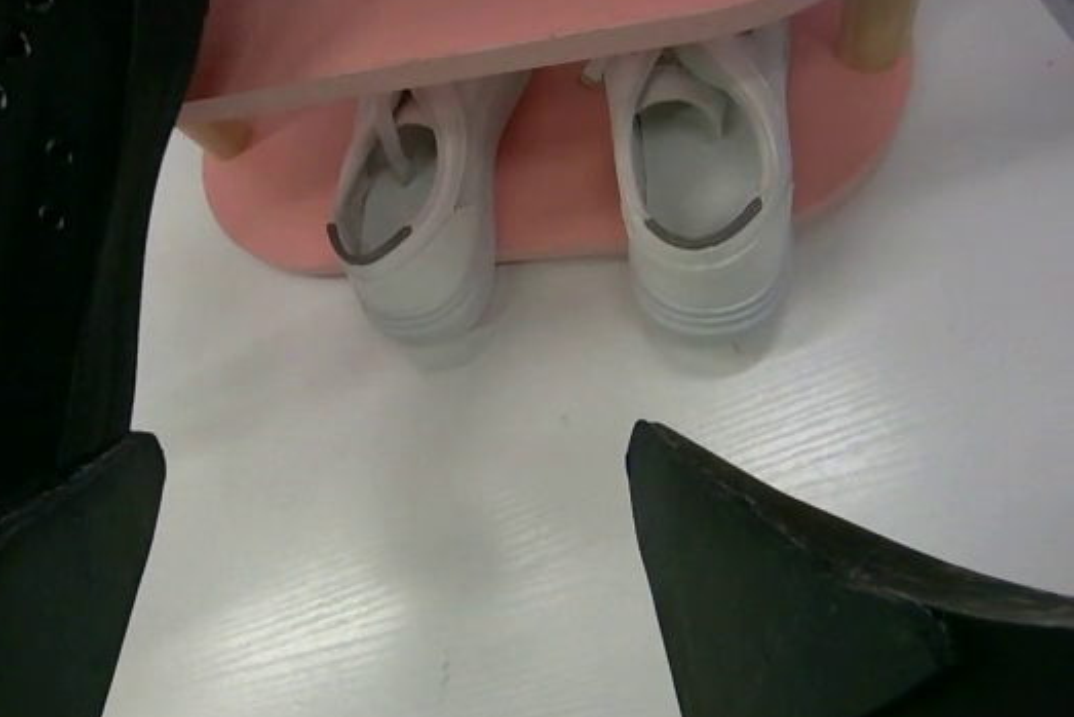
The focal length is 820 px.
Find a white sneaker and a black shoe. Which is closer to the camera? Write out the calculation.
White sneaker: pixel (409, 233), depth ~ 35.0 cm
Black shoe: pixel (9, 198), depth ~ 24.6 cm
Compare the depths: 24.6 < 35.0
Answer: black shoe
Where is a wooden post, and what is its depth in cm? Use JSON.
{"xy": [879, 7], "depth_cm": 33.5}
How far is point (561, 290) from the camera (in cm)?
42.9
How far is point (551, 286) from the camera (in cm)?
43.2
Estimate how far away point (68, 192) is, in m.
0.254
